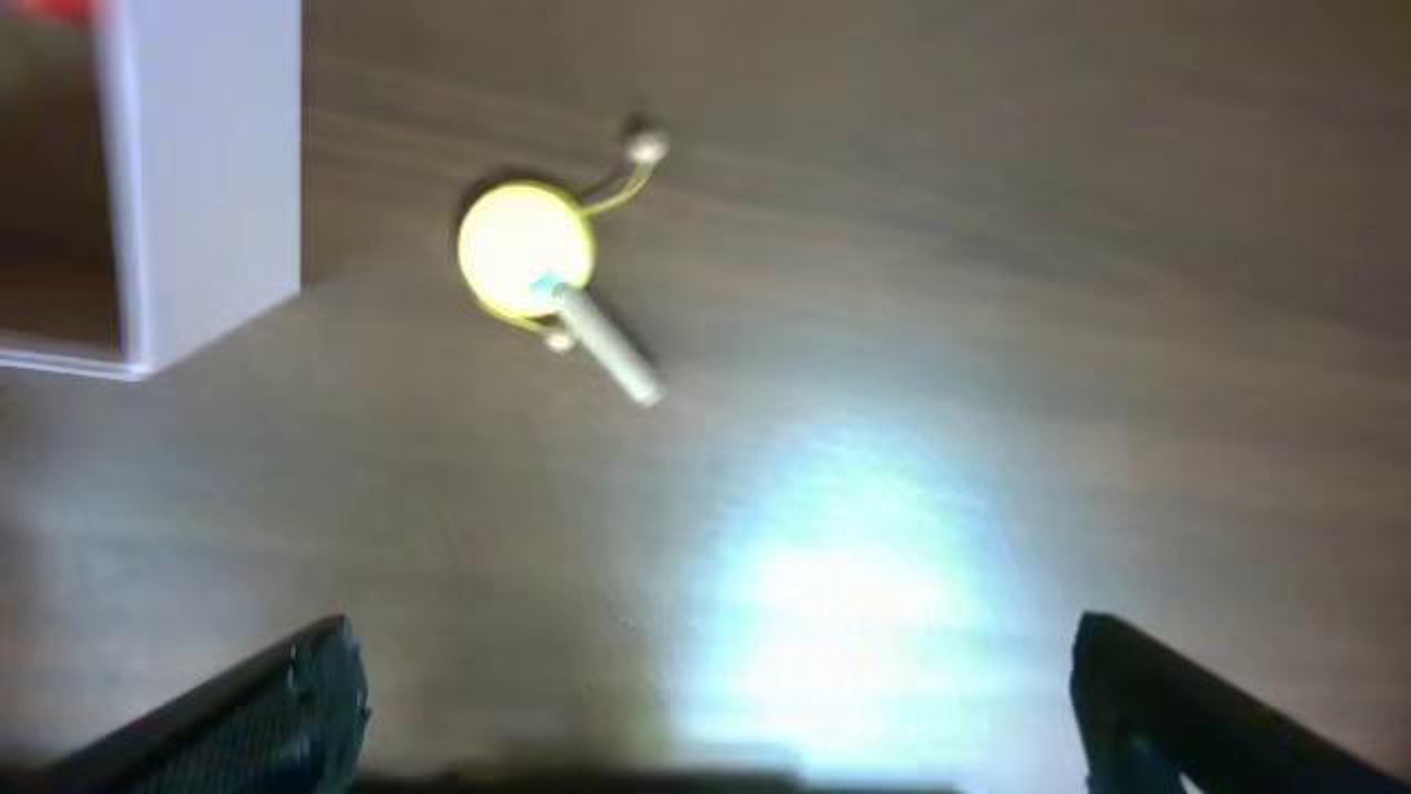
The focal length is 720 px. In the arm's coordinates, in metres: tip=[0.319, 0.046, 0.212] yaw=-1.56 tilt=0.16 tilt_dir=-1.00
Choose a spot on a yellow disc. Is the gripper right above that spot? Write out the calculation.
Yellow disc: at (525, 243)
Going straight down, the gripper lands at: (630, 301)
Offset right in the image ≈ -0.041 m
Offset up in the image ≈ 0.026 m
Image right, in the arm's axes = (cos(yaw), sin(yaw)) = (cos(-1.56), sin(-1.56)) = (0.011, -1.000)
Image up, in the arm's axes = (-sin(yaw), cos(yaw)) = (1.000, 0.011)
Move = offset right × image right + offset up × image up = -0.041 × (0.011, -1.000) + 0.026 × (1.000, 0.011) = (0.026, 0.041) m
New position = tip + move = (0.319, 0.046) + (0.026, 0.041) = (0.345, 0.087) m
Distance to move = √(0.026² + 0.041²) = 0.049 m
Lined up (within 0.02 m)? 0.049 ≥ 0.02, so no
